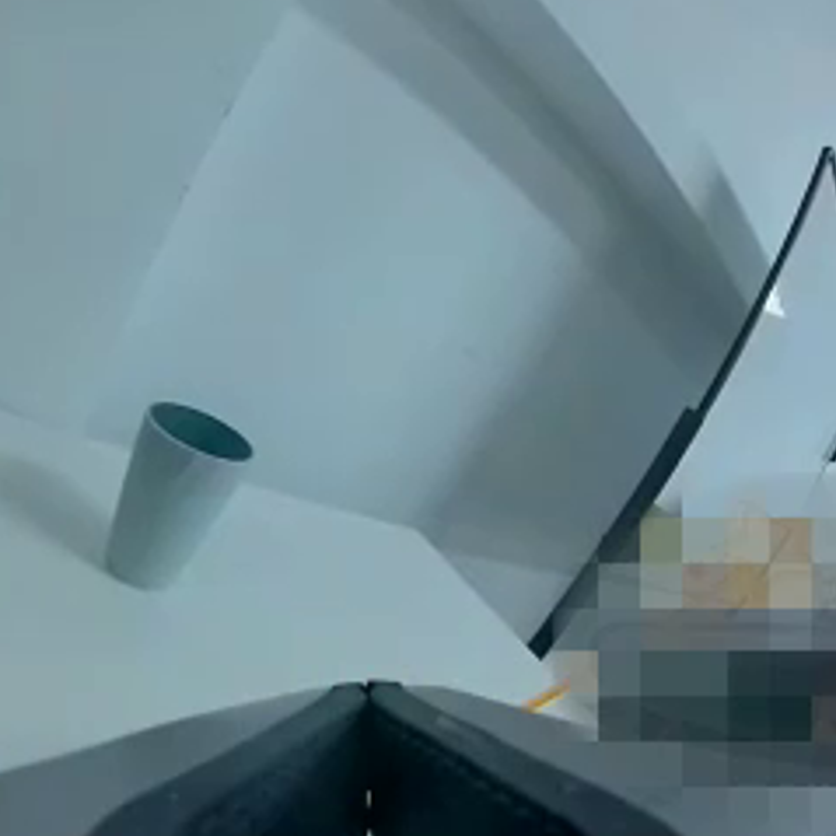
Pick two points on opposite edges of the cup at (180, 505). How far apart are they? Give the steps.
True span ≈ 6.4 cm
Edge pixels: (125, 477), (212, 521)
Apparent span = √((212 - 125)² + (521 - 477)²) = 97 px
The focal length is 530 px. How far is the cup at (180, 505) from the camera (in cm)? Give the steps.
Distance = focal length × true span / apparent span = 530 × 6.4 / 97 = 35.0 cm
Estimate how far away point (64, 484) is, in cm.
41.2
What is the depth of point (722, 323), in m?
1.219
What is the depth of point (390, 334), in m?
0.823
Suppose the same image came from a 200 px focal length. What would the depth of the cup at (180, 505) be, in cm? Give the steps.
Distance = focal length × true span / apparent span = 200 × 6.4 / 97 = 13.2 cm
